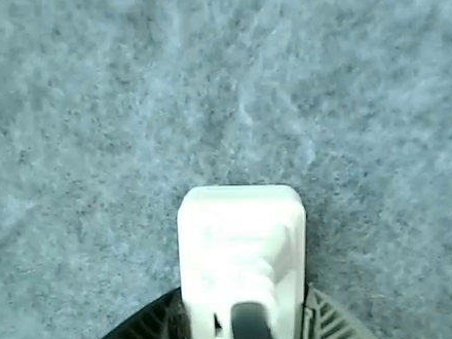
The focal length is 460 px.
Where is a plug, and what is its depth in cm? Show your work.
Pixel: (241, 249)
Edge pixels: (182, 291), (304, 291)
Size in the image = 304 - 182 = 122 px
Physical size: about 3.1 cm
Depth = focal length * physical size / size in the image = 460 * 3.1 / 122 = 11.7 cm
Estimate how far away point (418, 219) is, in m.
0.120
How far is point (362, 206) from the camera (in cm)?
12.0
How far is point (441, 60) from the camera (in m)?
0.107
